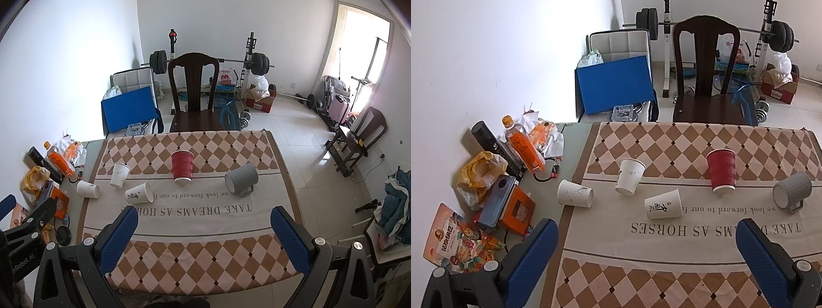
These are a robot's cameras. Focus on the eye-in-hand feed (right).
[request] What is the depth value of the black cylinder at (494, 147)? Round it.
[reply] 0.54 metres
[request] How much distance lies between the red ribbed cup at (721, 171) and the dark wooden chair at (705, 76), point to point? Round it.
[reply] 0.97 metres
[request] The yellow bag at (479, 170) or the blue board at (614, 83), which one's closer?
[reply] the yellow bag
